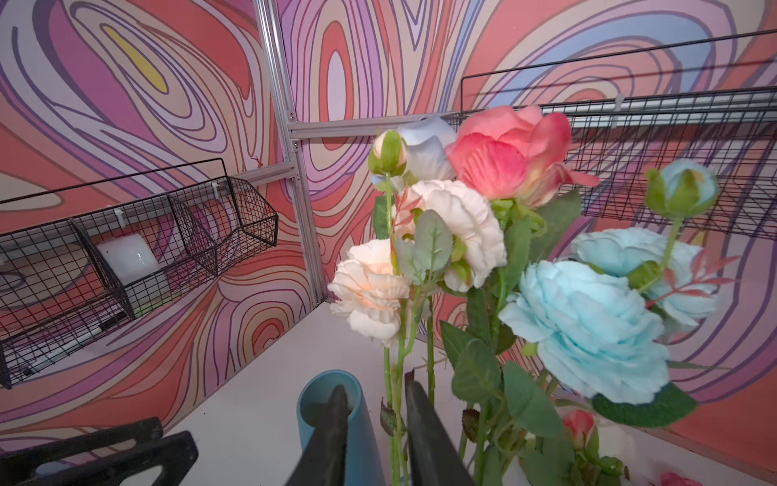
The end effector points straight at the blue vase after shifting 1 centimeter to the left and 23 centimeters down.
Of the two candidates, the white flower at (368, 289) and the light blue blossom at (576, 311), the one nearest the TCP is the white flower.
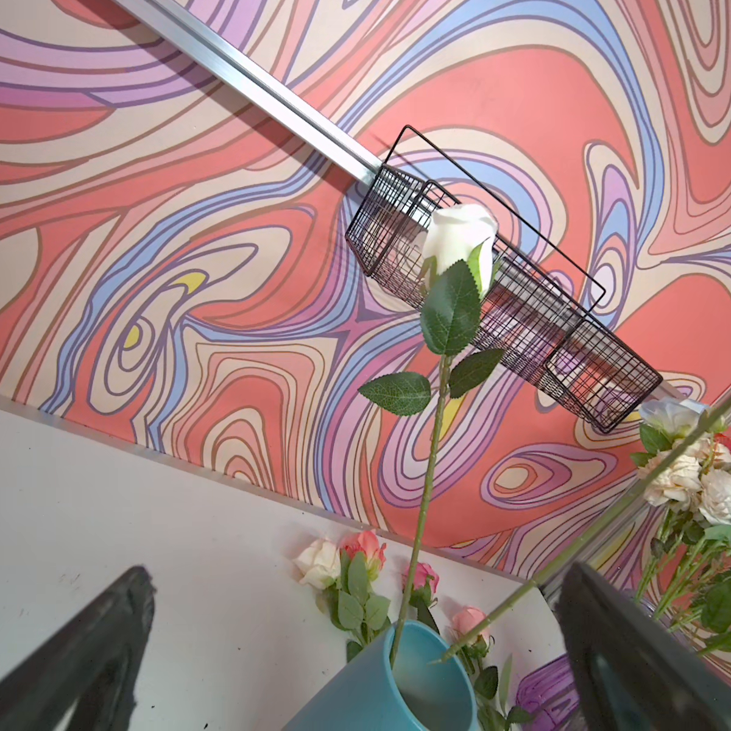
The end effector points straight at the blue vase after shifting 1 centimeter to the right and 20 centimeters down.
